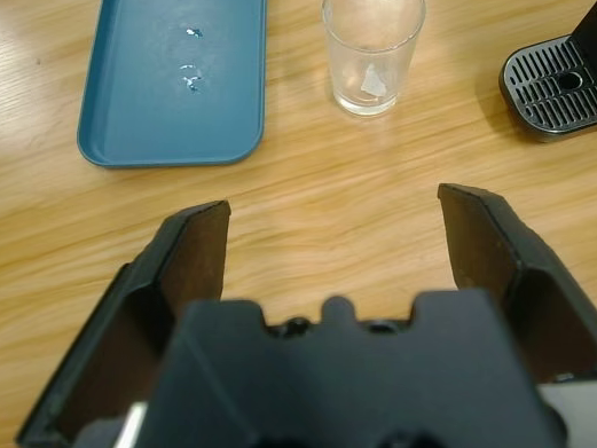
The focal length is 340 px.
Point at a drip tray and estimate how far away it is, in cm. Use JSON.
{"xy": [549, 87], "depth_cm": 28.0}
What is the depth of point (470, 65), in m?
0.32
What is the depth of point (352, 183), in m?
0.30
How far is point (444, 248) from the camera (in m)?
0.28
